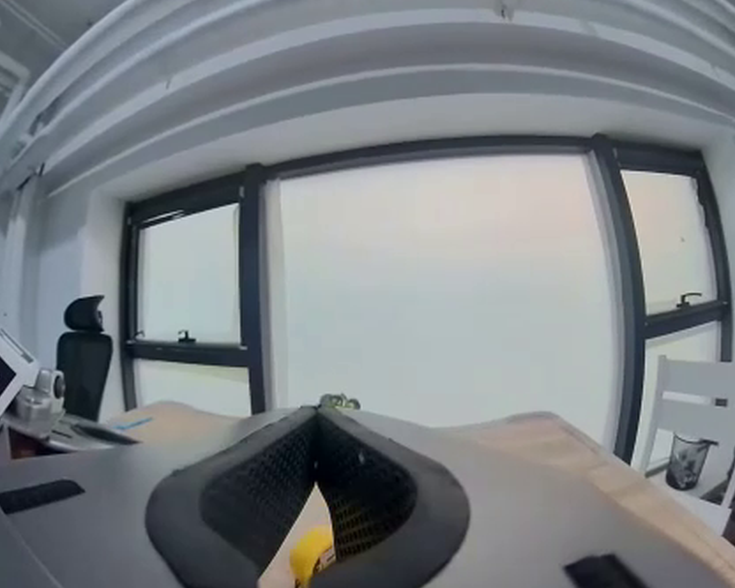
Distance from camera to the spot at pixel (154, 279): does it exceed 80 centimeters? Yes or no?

Yes

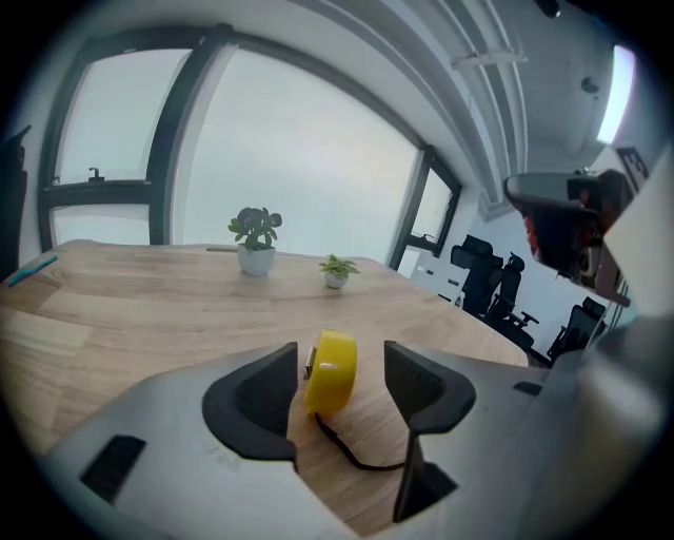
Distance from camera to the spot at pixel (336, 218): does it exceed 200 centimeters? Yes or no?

No

